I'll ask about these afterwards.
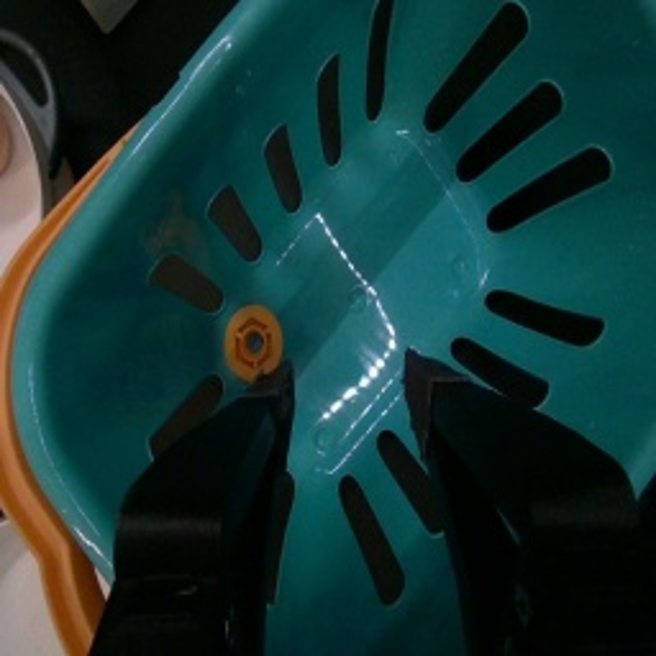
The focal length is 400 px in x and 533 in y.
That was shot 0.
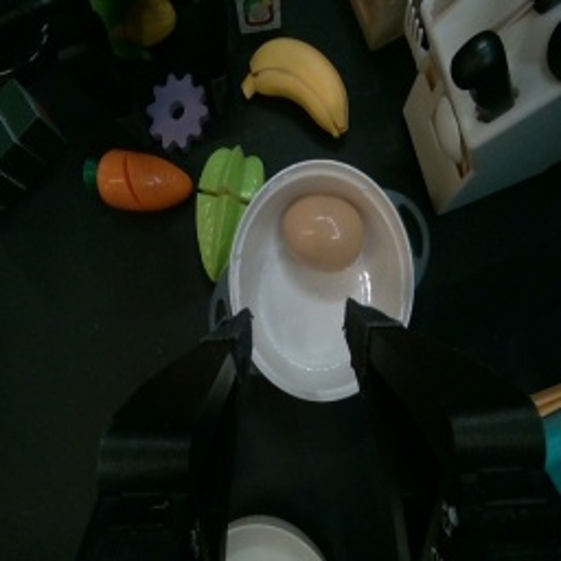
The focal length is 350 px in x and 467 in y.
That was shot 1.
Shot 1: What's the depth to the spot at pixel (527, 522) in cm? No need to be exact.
It's roughly 6 cm from the lens.
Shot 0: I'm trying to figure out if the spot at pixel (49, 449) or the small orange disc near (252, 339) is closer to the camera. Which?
It's the spot at pixel (49, 449).
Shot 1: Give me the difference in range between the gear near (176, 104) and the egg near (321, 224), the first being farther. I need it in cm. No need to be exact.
I'd say 4 cm.
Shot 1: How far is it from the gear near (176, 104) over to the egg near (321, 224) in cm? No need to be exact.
It's about 14 cm.
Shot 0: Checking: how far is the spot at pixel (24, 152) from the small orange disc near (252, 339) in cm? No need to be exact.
~14 cm
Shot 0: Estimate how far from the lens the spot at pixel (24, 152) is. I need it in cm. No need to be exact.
The depth is 21 cm.
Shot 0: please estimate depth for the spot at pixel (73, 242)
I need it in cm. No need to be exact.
Roughly 12 cm from the viewpoint.
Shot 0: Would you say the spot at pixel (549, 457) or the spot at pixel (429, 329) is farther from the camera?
the spot at pixel (429, 329)
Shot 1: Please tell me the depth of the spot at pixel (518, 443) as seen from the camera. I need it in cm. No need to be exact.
Maybe 7 cm.
